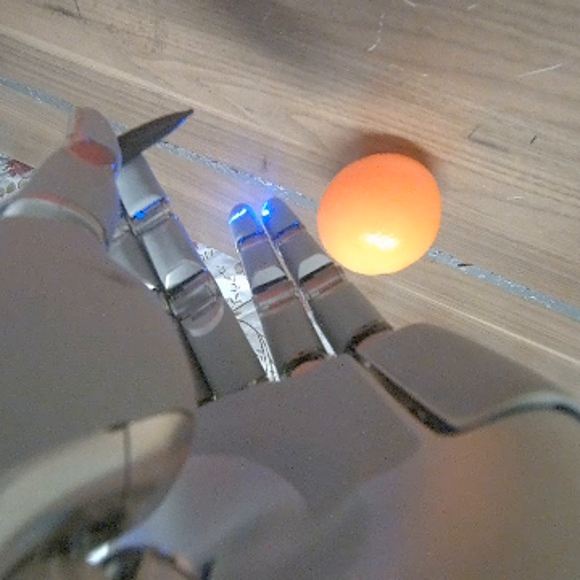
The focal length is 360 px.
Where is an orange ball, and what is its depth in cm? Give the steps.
Position in the image: (381, 210)
Endpoints: (318, 214), (442, 214)
Size in pixels = 442 − 318 = 124 px
Physical size ≈ 7.5 cm
Distance from the camera = focal length × physical size ÷ size in pixels = 360 × 7.5 ÷ 124 = 21.8 cm
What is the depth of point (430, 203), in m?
0.22
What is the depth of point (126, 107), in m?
0.34
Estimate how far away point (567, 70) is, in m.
0.15
